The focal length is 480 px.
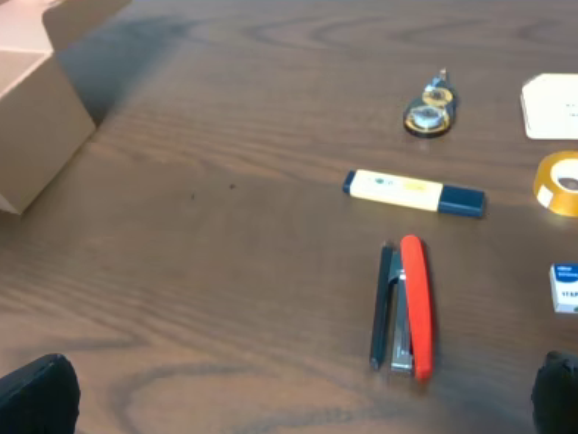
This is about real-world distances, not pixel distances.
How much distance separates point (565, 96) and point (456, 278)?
0.726 feet

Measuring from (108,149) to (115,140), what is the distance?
1.4cm

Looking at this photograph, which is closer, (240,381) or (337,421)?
(337,421)

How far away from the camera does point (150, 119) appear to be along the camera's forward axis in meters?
0.542

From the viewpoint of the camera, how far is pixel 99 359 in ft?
1.194

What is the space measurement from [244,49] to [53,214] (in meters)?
0.303

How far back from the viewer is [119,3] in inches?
21.13

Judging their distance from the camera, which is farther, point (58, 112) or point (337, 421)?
point (58, 112)

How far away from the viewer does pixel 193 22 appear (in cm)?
67.1

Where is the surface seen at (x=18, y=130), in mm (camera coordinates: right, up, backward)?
(-256, 82, -455)

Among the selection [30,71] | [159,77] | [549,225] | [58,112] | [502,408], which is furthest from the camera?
[159,77]

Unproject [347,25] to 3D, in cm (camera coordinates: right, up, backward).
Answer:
(7.5, 24.1, -59.8)

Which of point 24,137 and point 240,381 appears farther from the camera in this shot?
point 24,137

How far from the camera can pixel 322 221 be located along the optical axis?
0.409 metres

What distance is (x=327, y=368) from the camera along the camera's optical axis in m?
0.329

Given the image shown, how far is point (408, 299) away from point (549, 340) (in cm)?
9.6

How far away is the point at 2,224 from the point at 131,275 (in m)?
0.171

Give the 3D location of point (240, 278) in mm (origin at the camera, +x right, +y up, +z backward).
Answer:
(-39, -50, -386)

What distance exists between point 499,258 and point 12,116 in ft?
1.457

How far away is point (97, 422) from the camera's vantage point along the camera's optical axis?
333 mm

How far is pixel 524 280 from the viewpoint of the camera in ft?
1.122

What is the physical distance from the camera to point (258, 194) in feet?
1.445

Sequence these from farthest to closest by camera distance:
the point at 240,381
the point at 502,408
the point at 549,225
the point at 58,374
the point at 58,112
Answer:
the point at 58,112
the point at 549,225
the point at 240,381
the point at 502,408
the point at 58,374
